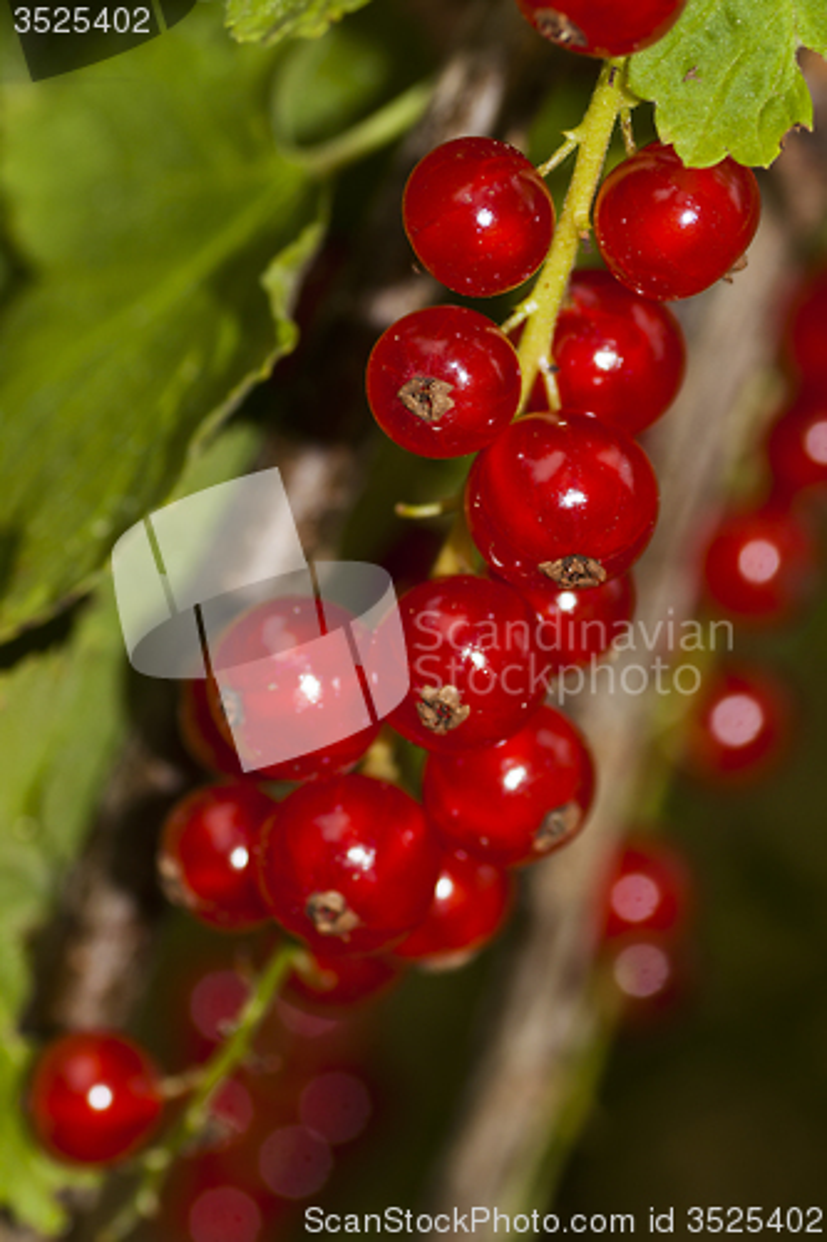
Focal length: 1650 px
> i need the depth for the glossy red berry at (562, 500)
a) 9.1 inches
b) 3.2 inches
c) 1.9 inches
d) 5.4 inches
b)
